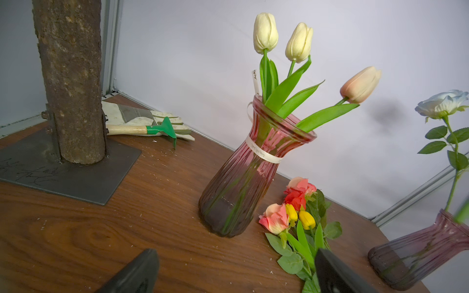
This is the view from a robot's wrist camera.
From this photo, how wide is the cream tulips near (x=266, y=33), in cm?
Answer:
3.4 centimeters
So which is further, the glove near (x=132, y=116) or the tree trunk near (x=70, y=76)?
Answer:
the glove
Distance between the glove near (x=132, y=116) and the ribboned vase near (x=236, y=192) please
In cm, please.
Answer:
33.9 centimeters
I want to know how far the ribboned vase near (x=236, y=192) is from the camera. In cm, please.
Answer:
25.5 centimeters
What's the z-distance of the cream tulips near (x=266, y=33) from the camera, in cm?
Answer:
22.0 centimeters
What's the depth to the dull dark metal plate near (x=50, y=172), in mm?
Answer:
233 millimeters
